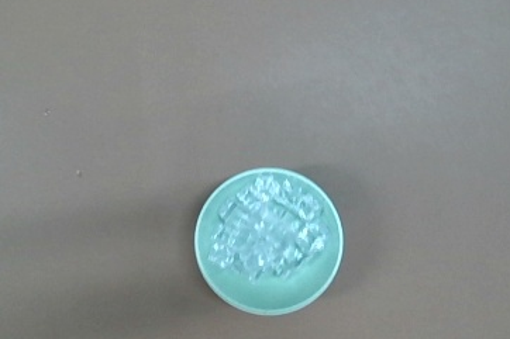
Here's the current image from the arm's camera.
required jaw opening for the ice: 4.1 inches
the ice camera range: 20.4 inches
